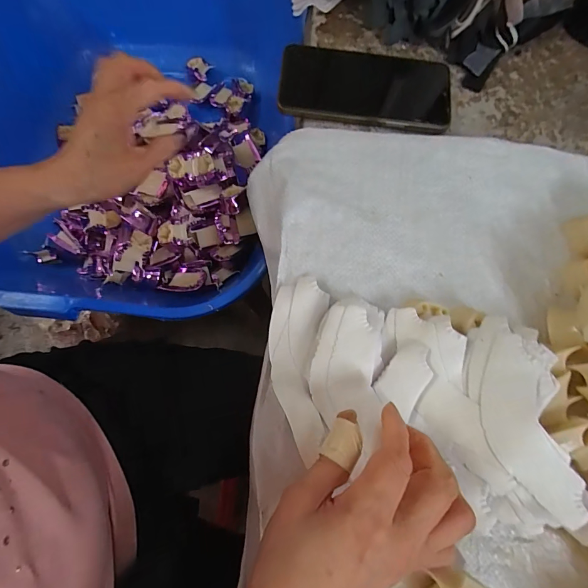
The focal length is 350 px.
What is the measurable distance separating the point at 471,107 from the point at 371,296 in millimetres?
226

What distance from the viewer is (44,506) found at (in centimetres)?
22.2

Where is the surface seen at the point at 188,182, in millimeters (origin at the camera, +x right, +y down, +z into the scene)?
(-132, -139, 439)

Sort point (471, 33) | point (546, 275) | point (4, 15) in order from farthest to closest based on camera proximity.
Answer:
point (4, 15), point (471, 33), point (546, 275)

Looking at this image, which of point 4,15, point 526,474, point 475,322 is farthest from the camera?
point 4,15

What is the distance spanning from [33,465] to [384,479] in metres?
0.222

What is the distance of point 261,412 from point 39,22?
2.636ft

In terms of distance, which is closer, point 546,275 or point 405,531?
point 405,531

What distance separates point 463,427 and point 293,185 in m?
0.231

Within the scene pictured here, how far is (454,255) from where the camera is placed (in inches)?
11.87

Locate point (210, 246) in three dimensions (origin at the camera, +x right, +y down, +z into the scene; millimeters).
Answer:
(-110, -63, 464)

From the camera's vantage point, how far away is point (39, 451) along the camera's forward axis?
0.788 ft

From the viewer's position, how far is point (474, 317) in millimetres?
261

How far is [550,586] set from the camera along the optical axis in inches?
9.58

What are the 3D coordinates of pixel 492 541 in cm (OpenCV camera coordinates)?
(14.0, 17.4, 24.7)

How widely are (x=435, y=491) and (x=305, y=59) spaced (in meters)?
0.368

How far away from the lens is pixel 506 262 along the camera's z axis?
0.995ft

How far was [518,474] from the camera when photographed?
215 mm

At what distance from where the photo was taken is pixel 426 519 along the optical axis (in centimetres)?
17.4

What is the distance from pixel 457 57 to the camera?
0.355 metres

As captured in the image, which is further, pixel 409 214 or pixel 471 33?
pixel 471 33

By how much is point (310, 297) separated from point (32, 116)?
0.835 meters

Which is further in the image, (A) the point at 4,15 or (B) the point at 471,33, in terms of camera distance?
(A) the point at 4,15
